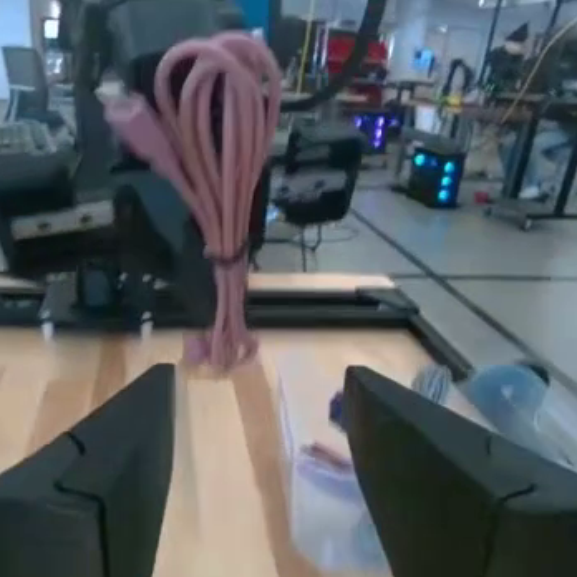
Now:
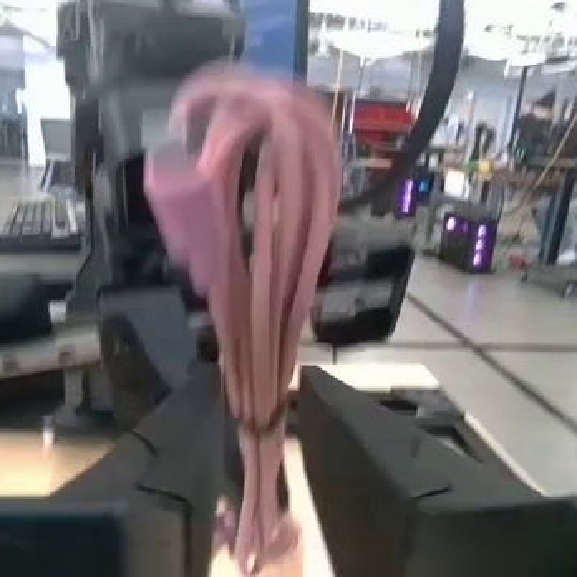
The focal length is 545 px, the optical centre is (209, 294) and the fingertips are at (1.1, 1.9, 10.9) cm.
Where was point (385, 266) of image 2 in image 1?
[340, 158]
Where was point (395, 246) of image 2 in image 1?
[347, 138]
